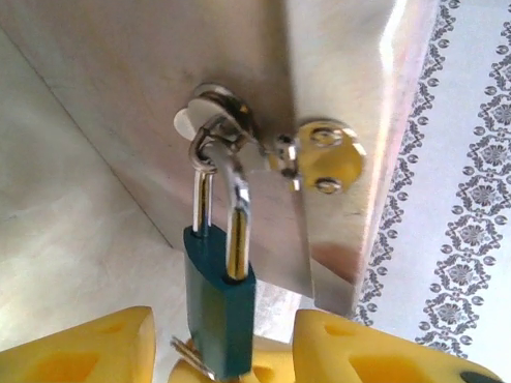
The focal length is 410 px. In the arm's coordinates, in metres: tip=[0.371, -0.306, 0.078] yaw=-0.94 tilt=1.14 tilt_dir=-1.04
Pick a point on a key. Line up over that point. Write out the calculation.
Key: pixel (188, 355)
Spot straight below the gripper: (29, 253)
Error right in the picture ≈ -0.003 m
Error up in the picture ≈ -0.010 m
Picture right, in the arm's axes = (cos(yaw), sin(yaw)) = (cos(-0.94), sin(-0.94)) = (0.590, -0.808)
Picture up, in the arm's axes = (-sin(yaw), cos(yaw)) = (0.808, 0.590)
Move = error right · picture right + error up · picture up = -0.003 · (0.590, -0.808) + (-0.010) · (0.808, 0.590) = (-0.010, -0.003) m
New position = tip + move = (0.371, -0.306) + (-0.010, -0.003) = (0.361, -0.309) m
Length of the move = √((-0.010)² + (-0.003)²) = 0.010 m
Lined up before the move (within 0.02 m)? 0.010 < 0.02, so yes
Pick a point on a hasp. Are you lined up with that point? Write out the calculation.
Hasp: pixel (226, 128)
Spot straight below the gripper: (29, 253)
Error right in the picture ≈ 0.005 m
Error up in the picture ≈ 0.048 m
Picture right, in the arm's axes = (cos(yaw), sin(yaw)) = (cos(-0.94), sin(-0.94)) = (0.590, -0.808)
Picture up, in the arm's axes = (-sin(yaw), cos(yaw)) = (0.808, 0.590)
Move = error right · picture right + error up · picture up = 0.005 · (0.590, -0.808) + 0.048 · (0.808, 0.590) = (0.042, 0.024) m
New position = tip + move = (0.371, -0.306) + (0.042, 0.024) = (0.413, -0.282) m
Length of the move = √(0.042² + 0.024²) = 0.048 m
Lined up (within 0.02 m)? 0.048 ≥ 0.02, so no
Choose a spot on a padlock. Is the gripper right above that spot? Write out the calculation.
Padlock: pixel (219, 304)
Spot straight below the gripper: (29, 253)
Error right in the picture ≈ -0.005 m (as if seen from straight overhead; perspective puts the point's pixel right of the landing spot)
Error up in the picture ≈ 0.015 m (as if seen from straight overhead; perspective puts the point's pixel below the landing spot)
Picture right, in the arm's axes = (cos(yaw), sin(yaw)) = (cos(-0.94), sin(-0.94)) = (0.590, -0.808)
Picture up, in the arm's axes = (-sin(yaw), cos(yaw)) = (0.808, 0.590)
Move = error right · picture right + error up · picture up = -0.005 · (0.590, -0.808) + 0.015 · (0.808, 0.590) = (0.009, 0.013) m
New position = tip + move = (0.371, -0.306) + (0.009, 0.013) = (0.380, -0.293) m
Length of the move = √(0.009² + 0.013²) = 0.016 m
Lined up (within 0.02 m)? 0.016 < 0.02, so yes
